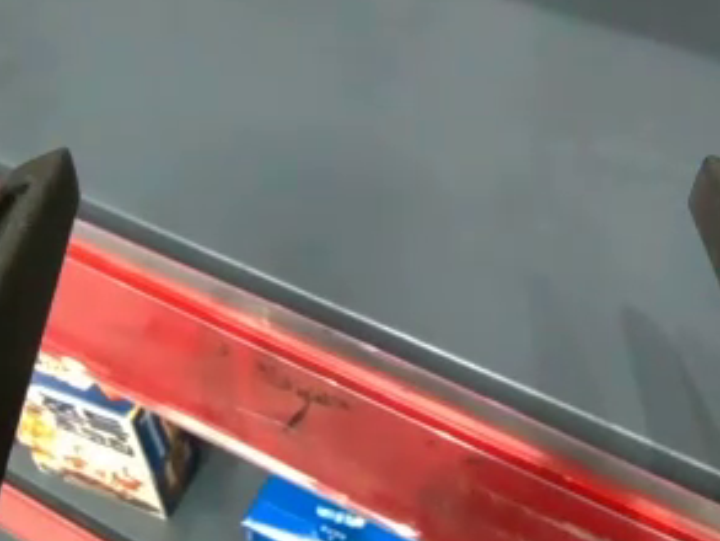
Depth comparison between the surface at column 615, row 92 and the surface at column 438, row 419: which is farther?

surface at column 615, row 92

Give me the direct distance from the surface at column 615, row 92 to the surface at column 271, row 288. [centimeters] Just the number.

11.2

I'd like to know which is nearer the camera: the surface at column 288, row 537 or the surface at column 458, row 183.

surface at column 458, row 183

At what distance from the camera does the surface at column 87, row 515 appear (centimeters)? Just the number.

59.1

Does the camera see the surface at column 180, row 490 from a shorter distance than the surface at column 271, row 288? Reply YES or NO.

NO

